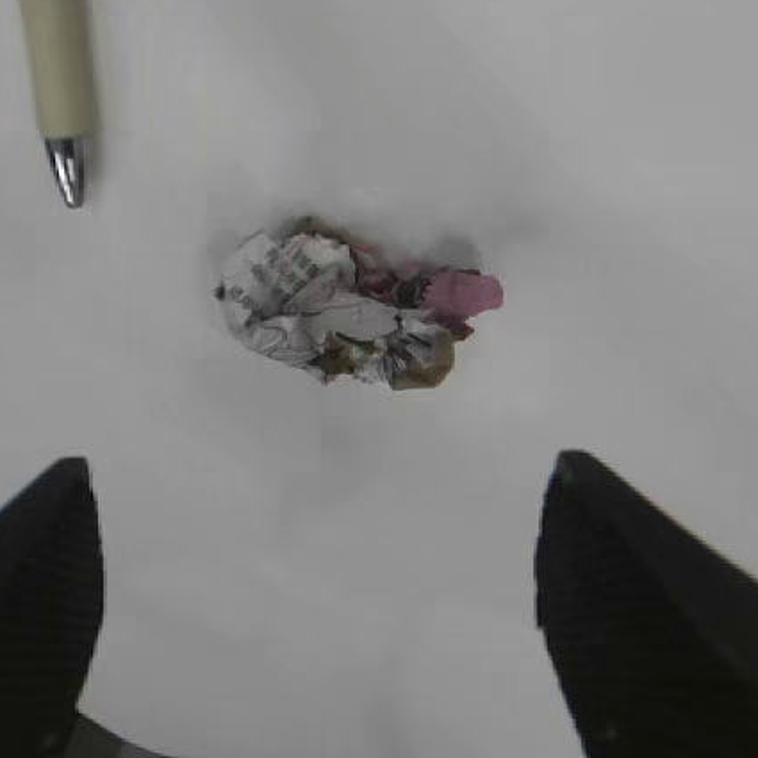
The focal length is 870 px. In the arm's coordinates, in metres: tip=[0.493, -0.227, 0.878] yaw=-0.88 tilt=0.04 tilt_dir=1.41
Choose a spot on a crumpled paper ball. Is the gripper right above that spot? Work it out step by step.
Crumpled paper ball: at (350, 307)
Going straight down, the gripper lands at: (318, 270)
Offset right in the image ~ 0.007 m
Offset up in the image ~ -0.007 m
Image right, in the arm's axes = (cos(yaw), sin(yaw)) = (cos(-0.88), sin(-0.88)) = (0.637, -0.771)
Image up, in the arm's axes = (-sin(yaw), cos(yaw)) = (0.771, 0.637)
Move = offset right * image right + offset up * image up = 0.007 * (0.637, -0.771) + (-0.007) * (0.771, 0.637) = (-0.001, -0.010) m
Goal = tip + move = (0.493, -0.227) + (-0.001, -0.010) = (0.492, -0.237) m
Distance to move = sqrt((-0.001)**2 + (-0.010)**2) = 0.010 m
Lined up (within 0.02 m)? 0.010 < 0.02, so yes
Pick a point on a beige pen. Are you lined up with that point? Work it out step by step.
Beige pen: at (50, 56)
Going straight down, the gripper lands at: (318, 270)
Offset right in the image ~ -0.057 m
Offset up in the image ~ 0.044 m
Image right, in the arm's axes = (cos(yaw), sin(yaw)) = (cos(-0.88), sin(-0.88)) = (0.637, -0.771)
Image up, in the arm's axes = (-sin(yaw), cos(yaw)) = (0.771, 0.637)
Move = offset right * image right + offset up * image up = -0.057 * (0.637, -0.771) + 0.044 * (0.771, 0.637) = (-0.002, 0.072) m
Goal = tip + move = (0.493, -0.227) + (-0.002, 0.072) = (0.491, -0.155) m
Distance to move = sqrt((-0.002)**2 + 0.072**2) = 0.072 m
Lined up (within 0.02 m)? 0.072 >= 0.02, so no
